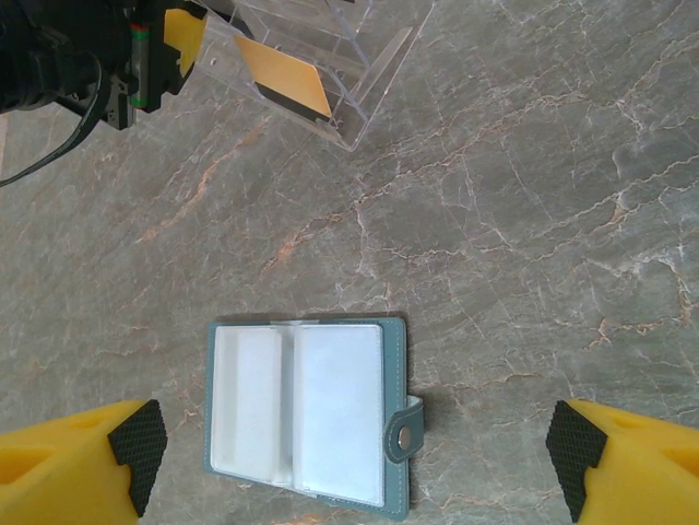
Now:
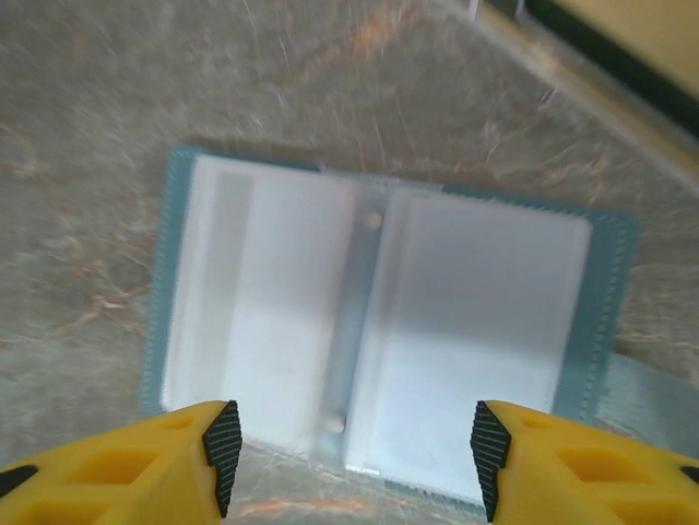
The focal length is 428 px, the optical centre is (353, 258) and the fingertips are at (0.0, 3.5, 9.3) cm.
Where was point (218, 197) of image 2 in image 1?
[225, 345]
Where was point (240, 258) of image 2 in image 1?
[236, 375]
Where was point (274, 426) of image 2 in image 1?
[258, 468]
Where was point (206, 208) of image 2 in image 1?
[221, 352]
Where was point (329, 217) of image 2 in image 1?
[269, 347]
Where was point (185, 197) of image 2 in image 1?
[213, 348]
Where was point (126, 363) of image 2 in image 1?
[199, 447]
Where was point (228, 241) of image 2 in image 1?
[231, 367]
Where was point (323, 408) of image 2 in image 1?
[281, 454]
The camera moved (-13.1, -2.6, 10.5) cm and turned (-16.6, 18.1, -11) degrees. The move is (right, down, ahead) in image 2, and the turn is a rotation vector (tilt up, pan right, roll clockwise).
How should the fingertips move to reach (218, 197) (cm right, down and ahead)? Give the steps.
Same point in image 1: (225, 345)
Lens distortion: small
With the camera's turn undone = (225, 345) rotated by (16.6, -18.1, 11) degrees = (53, 179)
Disparity in x = 53 - 218 = -165 px
Pixels from centre = 53 - 353 = -300 px
Depth = (focal length * move right - pixels from centre * move ahead) / disparity = (428 * (-13.1) - (-300) * 10.5) / (-165) = (-5606.8 - (-3150)) / (-165) = -2456.8 / (-165) = 14.9 cm
Right of the camera = (x - centre x) * depth / focal length = (218 - 353) * 14.9 / 428 = -4.7 cm
Down from the camera = (y - centre y) * depth / focal length = (197 - 258) * 14.9 / 428 = -2.1 cm
Offset = (right, down, depth) - fingertips = (-4.7, -2.1, 14.9) - (0.0, 3.5, 9.3) = (-4.7, -5.6, 5.6) cm
Between the fingers? no
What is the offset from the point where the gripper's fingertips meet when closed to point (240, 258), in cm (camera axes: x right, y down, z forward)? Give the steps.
Same point in image 1: (236, 375)
Lens distortion: small
With the camera's turn undone = (236, 375) rotated by (16.6, -18.1, 11) degrees = (66, 215)
Disparity in x = 66 - 240 = -174 px
Pixels from centre = 66 - 353 = -287 px
Depth = (focal length * move right - pixels from centre * move ahead) / disparity = (428 * (-13.1) - (-287) * 10.5) / (-174) = (-5606.8 - (-3013.5)) / (-174) = -2593.3 / (-174) = 14.9 cm
Right of the camera = (x - centre x) * depth / focal length = (240 - 353) * 14.9 / 428 = -3.9 cm
Down from the camera = (y - centre y) * depth / focal length = (258 - 258) * 14.9 / 428 = 0.0 cm
Offset = (right, down, depth) - fingertips = (-3.9, 0.0, 14.9) - (0.0, 3.5, 9.3) = (-3.9, -3.5, 5.6) cm
Between the fingers? no
